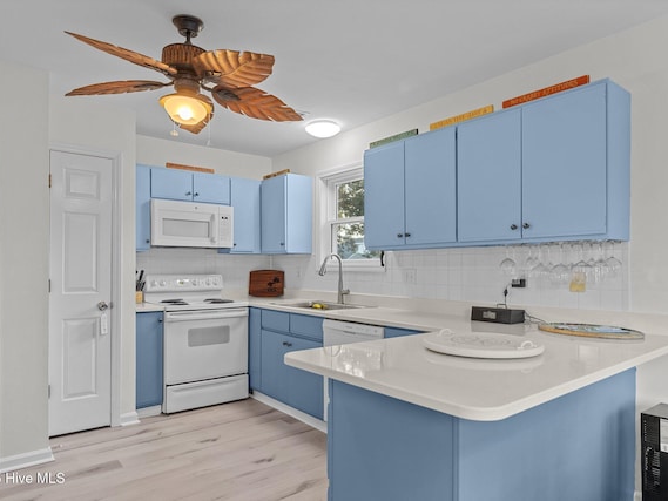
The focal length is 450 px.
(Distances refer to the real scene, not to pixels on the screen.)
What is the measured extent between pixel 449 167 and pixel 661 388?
1586mm

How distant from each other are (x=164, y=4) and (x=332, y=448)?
204 cm

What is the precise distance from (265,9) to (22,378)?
2578 millimetres

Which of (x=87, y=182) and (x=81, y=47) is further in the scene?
(x=87, y=182)

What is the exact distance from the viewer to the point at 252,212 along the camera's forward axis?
4.57 m

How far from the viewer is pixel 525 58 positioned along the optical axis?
8.53ft

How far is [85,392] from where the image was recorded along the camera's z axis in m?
3.28

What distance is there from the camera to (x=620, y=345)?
186cm

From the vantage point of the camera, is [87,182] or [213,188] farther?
[213,188]

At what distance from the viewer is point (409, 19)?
2.21 m

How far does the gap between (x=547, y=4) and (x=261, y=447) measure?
299cm

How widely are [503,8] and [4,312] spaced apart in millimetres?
3213

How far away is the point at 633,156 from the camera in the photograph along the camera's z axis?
226cm

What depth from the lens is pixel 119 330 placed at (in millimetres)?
3402

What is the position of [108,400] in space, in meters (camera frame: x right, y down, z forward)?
(-1.69, 1.13, 3.37)

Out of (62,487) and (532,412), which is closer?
(532,412)

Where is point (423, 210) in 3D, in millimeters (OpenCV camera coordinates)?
(583, -261, 2938)

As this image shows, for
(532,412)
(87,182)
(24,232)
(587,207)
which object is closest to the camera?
(532,412)

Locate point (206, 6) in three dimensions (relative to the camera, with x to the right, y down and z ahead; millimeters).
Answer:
(-592, -1131, 2079)

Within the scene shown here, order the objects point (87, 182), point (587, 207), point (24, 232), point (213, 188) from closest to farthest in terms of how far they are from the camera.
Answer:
point (587, 207), point (24, 232), point (87, 182), point (213, 188)

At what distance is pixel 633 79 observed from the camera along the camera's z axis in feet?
7.45

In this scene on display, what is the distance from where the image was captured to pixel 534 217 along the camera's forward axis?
7.70 ft

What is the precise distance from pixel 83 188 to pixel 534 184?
303cm
